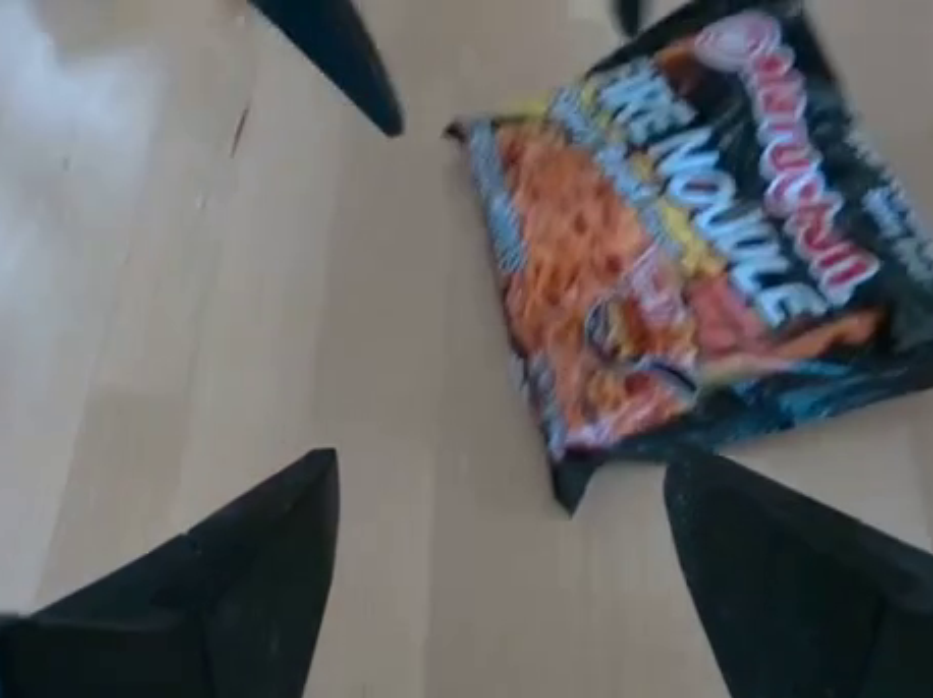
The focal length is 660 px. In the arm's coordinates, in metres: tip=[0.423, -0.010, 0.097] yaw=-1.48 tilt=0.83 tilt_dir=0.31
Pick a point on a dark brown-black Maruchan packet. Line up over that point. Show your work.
Dark brown-black Maruchan packet: at (734, 304)
Where the gripper would land: (551, 568)
Error right in the picture: about 0.056 m
Error up in the picture: about 0.061 m
Picture right, in the arm's axes = (cos(yaw), sin(yaw)) = (cos(-1.48), sin(-1.48)) = (0.091, -0.996)
Picture up, in the arm's axes = (-sin(yaw), cos(yaw)) = (0.996, 0.091)
Move = error right * picture right + error up * picture up = 0.056 * (0.091, -0.996) + 0.061 * (0.996, 0.091) = (0.066, -0.050) m
Target = tip + move = (0.423, -0.010) + (0.066, -0.050) = (0.489, -0.060) m
Distance to move = sqrt(0.066^2 + (-0.050)^2) = 0.083 m
Lined up to begin with (within 0.02 m)? 0.083 >= 0.02, so no
